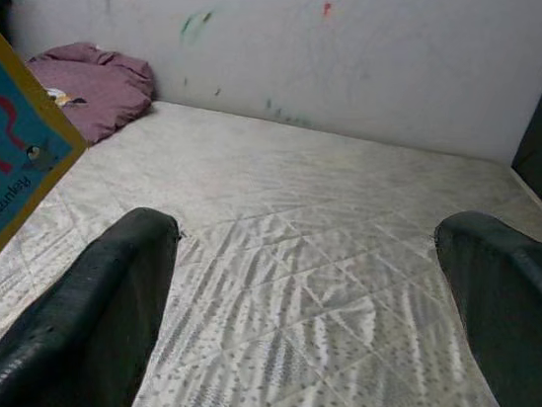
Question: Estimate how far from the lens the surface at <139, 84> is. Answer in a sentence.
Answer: The surface at <139, 84> lies at roughly 1350 mm from the camera.

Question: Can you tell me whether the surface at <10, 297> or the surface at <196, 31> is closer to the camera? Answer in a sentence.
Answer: For the surface at <10, 297> versus the surface at <196, 31>, closer to the camera is the surface at <10, 297>.

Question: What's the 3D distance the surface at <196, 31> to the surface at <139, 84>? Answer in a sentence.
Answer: A straight line from the surface at <196, 31> to the surface at <139, 84> would be 262 mm long.

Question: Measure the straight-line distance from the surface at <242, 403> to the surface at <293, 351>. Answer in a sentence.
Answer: distance from the surface at <242, 403> to the surface at <293, 351> is roughly 108 mm

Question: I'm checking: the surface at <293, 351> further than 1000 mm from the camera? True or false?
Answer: False.

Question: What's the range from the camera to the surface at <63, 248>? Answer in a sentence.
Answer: Looking through the camera, the surface at <63, 248> is about 704 mm away.

